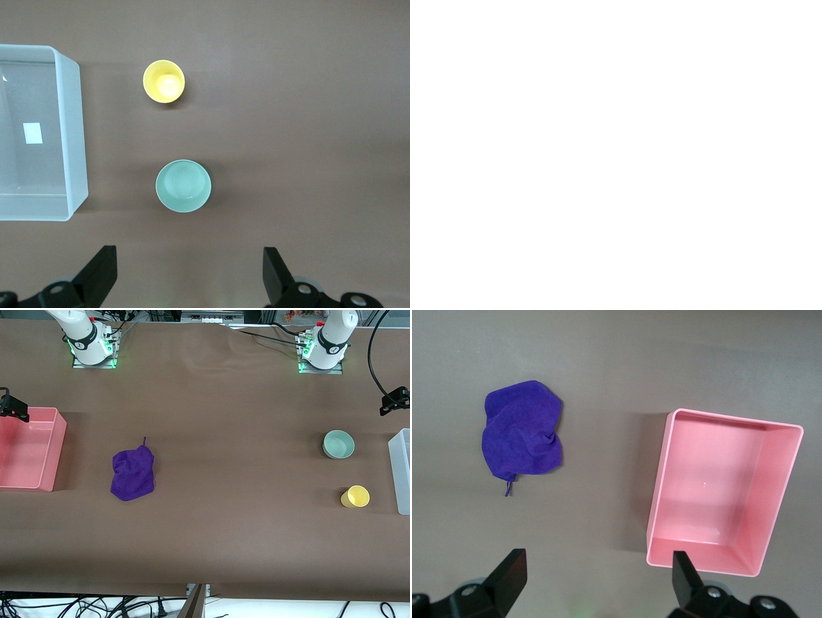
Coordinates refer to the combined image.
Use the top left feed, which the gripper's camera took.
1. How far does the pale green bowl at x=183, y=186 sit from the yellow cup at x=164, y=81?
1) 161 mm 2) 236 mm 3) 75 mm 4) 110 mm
2) 236 mm
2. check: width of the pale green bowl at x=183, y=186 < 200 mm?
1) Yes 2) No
1) Yes
